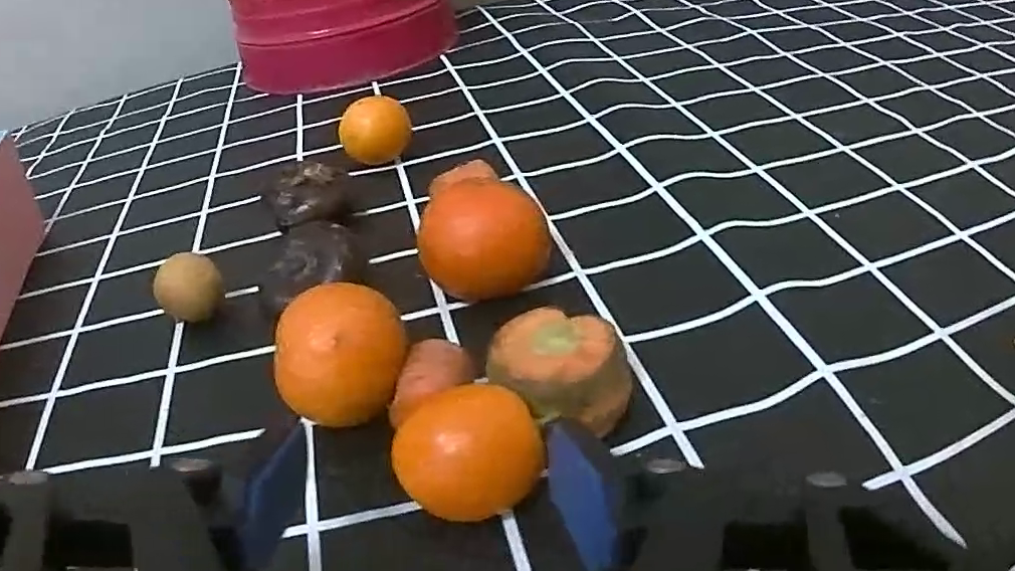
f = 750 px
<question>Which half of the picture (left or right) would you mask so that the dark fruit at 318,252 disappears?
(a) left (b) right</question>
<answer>a</answer>
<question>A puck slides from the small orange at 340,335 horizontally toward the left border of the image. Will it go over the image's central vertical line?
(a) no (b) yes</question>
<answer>a</answer>
